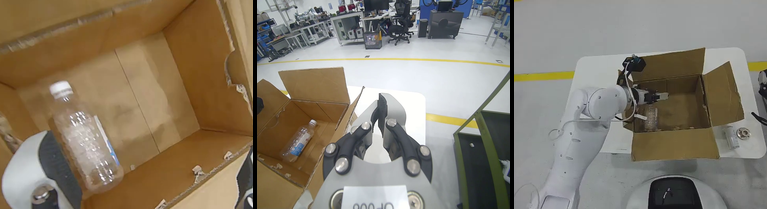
| the bottle at pixel (85, 143) observed depth | 29.9 centimetres |
| farther object (the spot at (204, 87) | the spot at (58, 200)) | the spot at (204, 87) |
| distance the bottle at pixel (85, 143) to the spot at (58, 200) | 21.7 centimetres |
